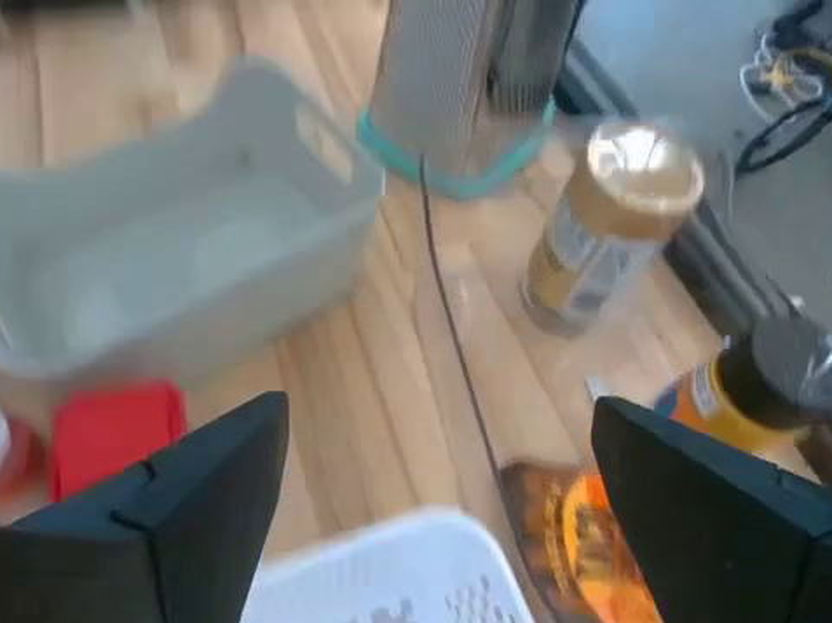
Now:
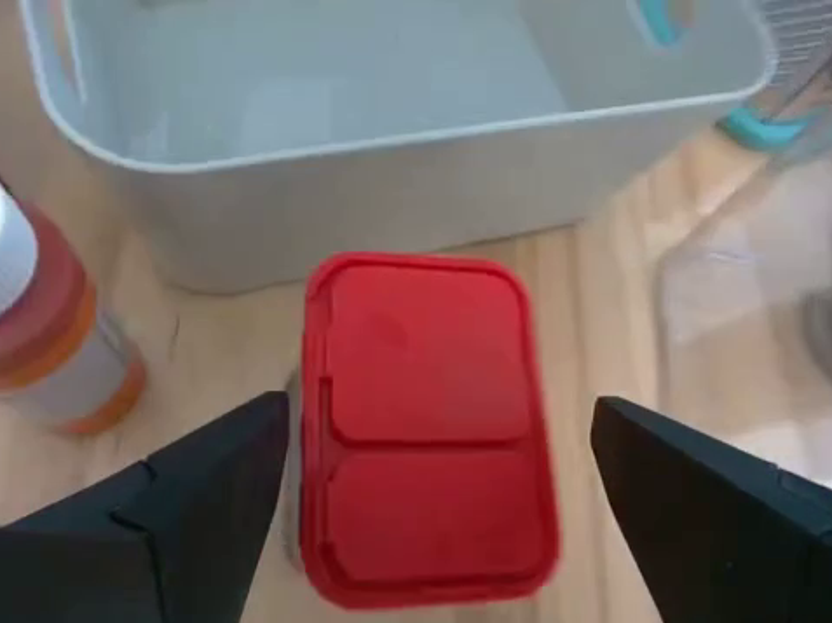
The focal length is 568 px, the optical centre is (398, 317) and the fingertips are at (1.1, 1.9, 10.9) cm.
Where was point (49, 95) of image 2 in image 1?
out of view
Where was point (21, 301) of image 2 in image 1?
[6, 459]
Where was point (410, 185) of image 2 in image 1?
[217, 317]
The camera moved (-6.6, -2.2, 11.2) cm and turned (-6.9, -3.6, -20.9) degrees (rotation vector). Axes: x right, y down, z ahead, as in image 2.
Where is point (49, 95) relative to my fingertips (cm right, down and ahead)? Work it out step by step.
Same point in image 1: out of view, so can't triangulate
Estimated depth: about 10.8 cm
Right of the camera = (x - centre x) * depth / focal length = (49 - 398) * 10.8 / 568 = -6.6 cm
Down from the camera = (y - centre y) * depth / focal length = (95 - 317) * 10.8 / 568 = -4.2 cm
Offset = (right, down, depth) - fingertips = (-6.6, -4.2, 10.8) - (1.1, 1.9, 10.9) = (-7.7, -6.1, -0.1) cm
If I closed now, would that point be between the fingertips? no
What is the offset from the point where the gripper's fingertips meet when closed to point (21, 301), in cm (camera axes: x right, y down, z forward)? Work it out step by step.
Same point in image 1: (6, 459)
Lens distortion: small
Corrected for the turn = (6, 459) rotated by (6.9, 3.6, 20.9) degrees = (47, 251)
Parallax in y = 251 - 301 = -50 px
Pixels from centre = 251 - 317 = -66 px
Depth = (focal length * move down - pixels from centre * move ahead) / parallax = (568 * (-2.2) - (-66) * 11.2) / (-50) = (-1249.6 - (-739.2)) / (-50) = -510.4 / (-50) = 10.2 cm
Right of the camera = (x - centre x) * depth / focal length = (21 - 398) * 10.2 / 568 = -6.8 cm
Down from the camera = (y - centre y) * depth / focal length = (301 - 317) * 10.2 / 568 = -0.3 cm
Offset = (right, down, depth) - fingertips = (-6.8, -0.3, 10.2) - (1.1, 1.9, 10.9) = (-7.9, -2.2, -0.7) cm
If I closed now, would that point be between the fingertips? no
